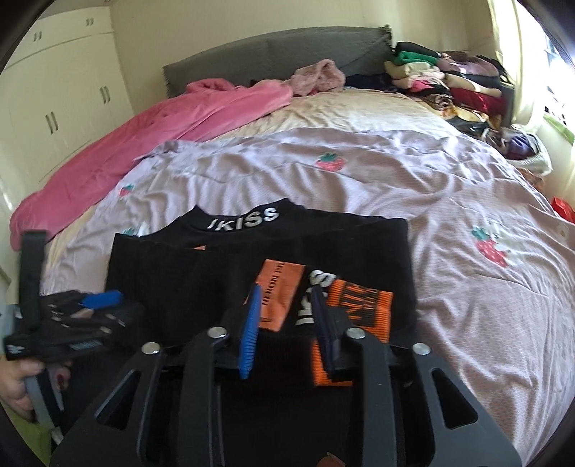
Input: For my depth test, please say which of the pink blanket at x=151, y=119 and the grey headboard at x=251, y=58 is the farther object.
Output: Probably the grey headboard.
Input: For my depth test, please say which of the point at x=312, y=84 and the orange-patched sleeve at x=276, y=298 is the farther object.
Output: Probably the point at x=312, y=84.
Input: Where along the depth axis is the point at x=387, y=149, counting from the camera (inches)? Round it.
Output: The point at x=387, y=149 sits about 16 inches away.
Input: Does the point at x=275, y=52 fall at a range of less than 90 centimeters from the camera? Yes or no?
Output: No
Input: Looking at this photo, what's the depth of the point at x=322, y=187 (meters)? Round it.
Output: It's about 0.33 meters away.
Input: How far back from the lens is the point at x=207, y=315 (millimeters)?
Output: Close to 179 millimeters.
